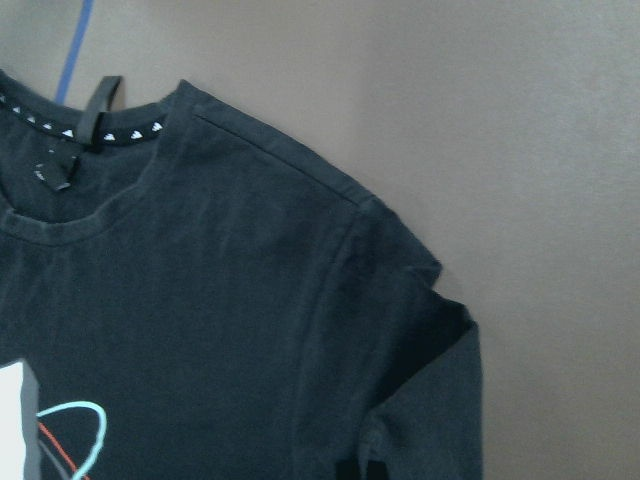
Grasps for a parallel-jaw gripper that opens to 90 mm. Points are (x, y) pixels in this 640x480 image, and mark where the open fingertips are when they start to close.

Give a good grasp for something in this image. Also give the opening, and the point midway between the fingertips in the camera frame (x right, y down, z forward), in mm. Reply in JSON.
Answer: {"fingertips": [[32, 203], [86, 150]], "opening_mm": 54, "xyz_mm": [-180, -42, 317]}

